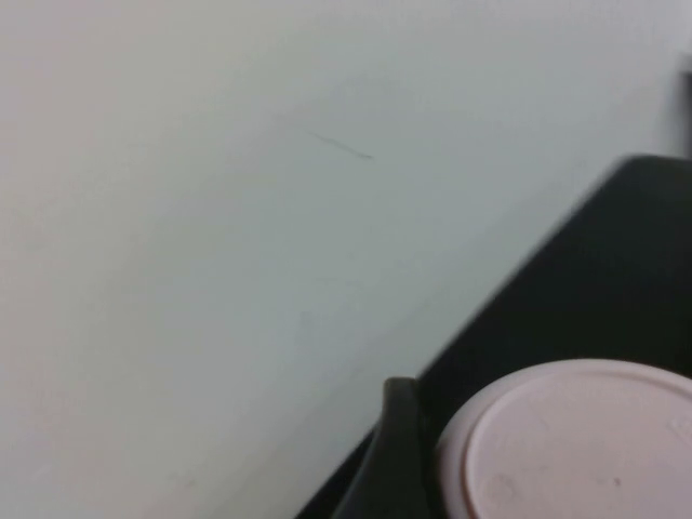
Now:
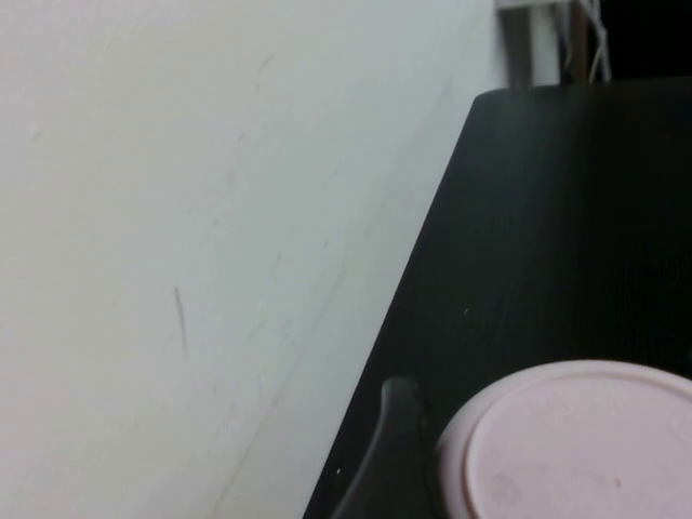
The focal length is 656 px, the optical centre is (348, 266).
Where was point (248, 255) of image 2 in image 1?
[339, 308]
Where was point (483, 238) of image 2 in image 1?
[546, 291]
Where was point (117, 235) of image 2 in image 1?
[267, 304]
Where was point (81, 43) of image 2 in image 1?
[260, 229]
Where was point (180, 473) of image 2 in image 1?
[287, 411]
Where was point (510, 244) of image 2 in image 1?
[562, 300]
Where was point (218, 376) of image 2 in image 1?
[314, 368]
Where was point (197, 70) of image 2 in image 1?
[317, 223]
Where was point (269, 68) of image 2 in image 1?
[364, 209]
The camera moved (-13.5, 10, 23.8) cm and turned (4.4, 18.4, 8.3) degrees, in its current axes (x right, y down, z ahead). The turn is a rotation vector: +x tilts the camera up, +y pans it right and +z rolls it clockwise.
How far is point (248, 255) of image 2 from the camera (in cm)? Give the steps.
In image 1: (339, 308)
Lens distortion: small
With the camera's turn undone = (339, 308) rotated by (-4.4, -18.4, -8.3) degrees = (130, 380)
Shift in y = 380 - 255 = 125 px
Pixels from centre = 380 - 266 = 114 px
Depth = (focal length × move down - pixels from centre × move ahead) / shift = (656 × 10 - 114 × 23.8) / 125 = (6560 - 2713.2) / 125 = 3846.8 / 125 = 30.8 cm
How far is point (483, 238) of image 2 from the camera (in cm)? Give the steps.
In image 1: (546, 291)
Lens distortion: small
With the camera's turn undone = (546, 291) rotated by (-4.4, -18.4, -8.3) degrees = (336, 327)
Shift in x = 336 - 483 = -147 px
Pixels from centre = 336 - 348 = -12 px
Depth = (focal length × move right - pixels from centre × move ahead) / shift = (656 × (-13.5) - (-12) × 23.8) / (-147) = (-8856 - (-285.6)) / (-147) = -8570.4 / (-147) = 58.3 cm
